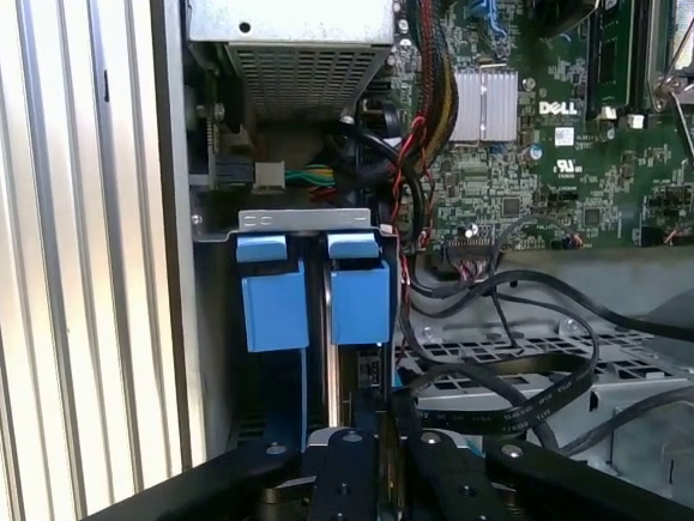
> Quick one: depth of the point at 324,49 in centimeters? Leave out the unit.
15.0
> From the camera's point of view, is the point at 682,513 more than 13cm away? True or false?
False.
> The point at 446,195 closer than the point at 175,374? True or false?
False.
